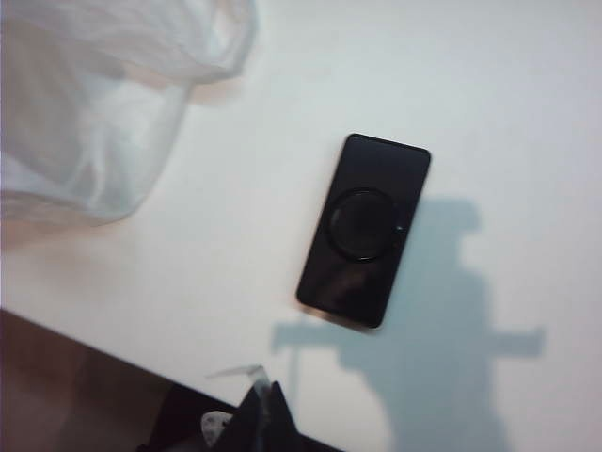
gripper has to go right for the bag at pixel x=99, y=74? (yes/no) No
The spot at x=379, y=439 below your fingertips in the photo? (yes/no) Yes
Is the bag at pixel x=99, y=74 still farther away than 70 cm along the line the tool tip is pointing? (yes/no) No
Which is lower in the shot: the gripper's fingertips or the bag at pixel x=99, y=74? The gripper's fingertips
